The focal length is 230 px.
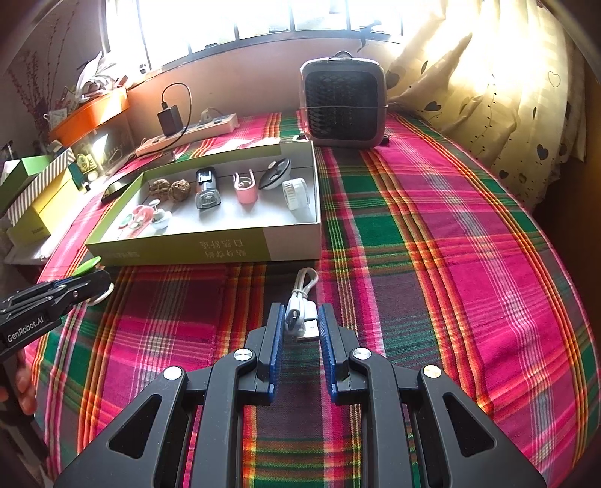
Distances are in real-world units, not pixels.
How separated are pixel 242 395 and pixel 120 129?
75.7cm

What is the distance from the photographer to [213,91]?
0.472 metres

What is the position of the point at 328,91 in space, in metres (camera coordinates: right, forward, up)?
(0.037, 0.242, 0.205)

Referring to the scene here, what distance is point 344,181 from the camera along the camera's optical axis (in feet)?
0.799

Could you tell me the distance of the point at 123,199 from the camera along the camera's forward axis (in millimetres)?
223

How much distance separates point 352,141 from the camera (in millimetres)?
285

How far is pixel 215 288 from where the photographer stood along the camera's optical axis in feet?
0.538

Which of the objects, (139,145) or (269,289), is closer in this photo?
(269,289)

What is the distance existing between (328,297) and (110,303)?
0.197m

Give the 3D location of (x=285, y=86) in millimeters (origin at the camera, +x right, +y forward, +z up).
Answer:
(-33, 472, 413)

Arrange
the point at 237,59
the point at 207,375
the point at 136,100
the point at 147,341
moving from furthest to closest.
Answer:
1. the point at 136,100
2. the point at 237,59
3. the point at 147,341
4. the point at 207,375

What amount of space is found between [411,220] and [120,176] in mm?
545

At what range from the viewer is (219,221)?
21.4 cm

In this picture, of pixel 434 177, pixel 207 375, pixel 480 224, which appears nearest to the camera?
pixel 207 375

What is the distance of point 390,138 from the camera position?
329 mm

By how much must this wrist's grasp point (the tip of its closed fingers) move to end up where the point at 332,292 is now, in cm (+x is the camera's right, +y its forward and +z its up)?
(2.2, 2.5, 0.9)

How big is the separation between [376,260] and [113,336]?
0.225 meters

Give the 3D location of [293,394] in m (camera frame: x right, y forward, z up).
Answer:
(-0.003, 0.111, -0.079)

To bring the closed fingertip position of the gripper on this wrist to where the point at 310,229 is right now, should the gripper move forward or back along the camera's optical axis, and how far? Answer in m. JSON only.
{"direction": "forward", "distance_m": 0.020}

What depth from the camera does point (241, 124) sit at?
45.4 centimetres

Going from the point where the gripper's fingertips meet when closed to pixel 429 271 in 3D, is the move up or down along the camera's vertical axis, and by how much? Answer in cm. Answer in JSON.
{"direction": "up", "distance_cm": 2.1}

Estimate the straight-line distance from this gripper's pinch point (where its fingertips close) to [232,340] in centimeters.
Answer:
4.8

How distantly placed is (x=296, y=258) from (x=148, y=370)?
0.455 feet

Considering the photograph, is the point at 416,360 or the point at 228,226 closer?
the point at 416,360

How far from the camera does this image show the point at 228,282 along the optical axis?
0.546 feet

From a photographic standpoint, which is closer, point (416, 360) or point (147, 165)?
point (416, 360)

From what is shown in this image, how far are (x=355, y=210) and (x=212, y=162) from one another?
0.182 meters
